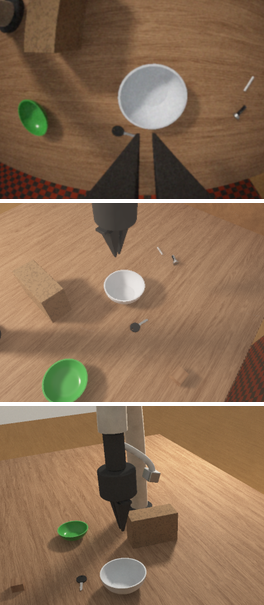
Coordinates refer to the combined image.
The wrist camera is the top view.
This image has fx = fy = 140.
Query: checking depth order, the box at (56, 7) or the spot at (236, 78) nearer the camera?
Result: The box at (56, 7).
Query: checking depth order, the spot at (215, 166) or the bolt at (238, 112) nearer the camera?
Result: The bolt at (238, 112).
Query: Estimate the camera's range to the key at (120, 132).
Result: 30.1 cm.
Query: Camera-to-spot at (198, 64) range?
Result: 24.3 cm.
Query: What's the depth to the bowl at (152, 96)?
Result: 26.7 cm.
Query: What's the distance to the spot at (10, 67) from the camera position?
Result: 26.9 cm.
